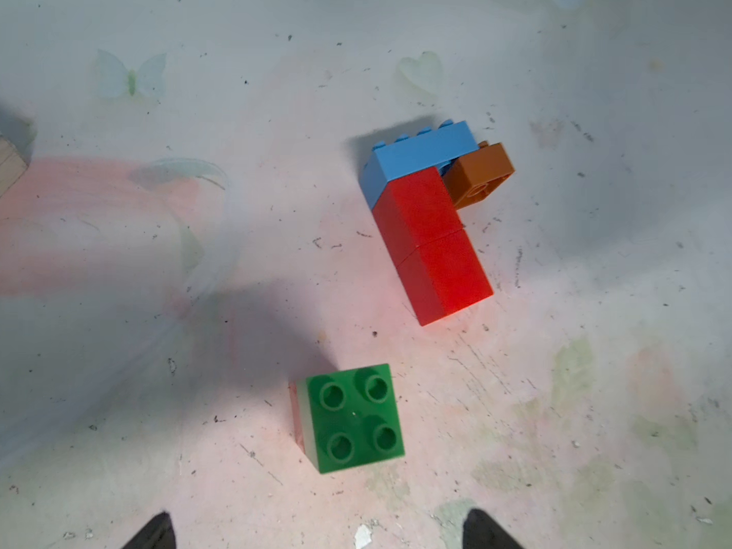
how far should the hand go to the side and up or down to be in front of the blue brick at (434,148)
=> 6.7 centimetres right and 8.1 centimetres up, then it's aligned.
how far to the green brick at (345,410) from gripper tips in each direction
=> The green brick at (345,410) is 0.9 centimetres right, 0.6 centimetres up and 3.4 centimetres forward.
How far ahead, along the approach direction, is the blue brick at (434,148) from the gripper fingers?
=> 15.8 centimetres or so.
